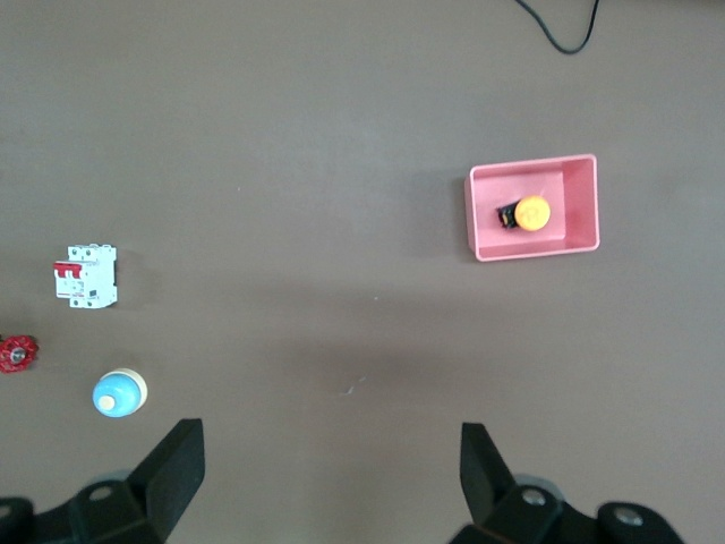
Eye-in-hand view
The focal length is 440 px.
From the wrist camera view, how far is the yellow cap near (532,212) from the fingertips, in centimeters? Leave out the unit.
40.4

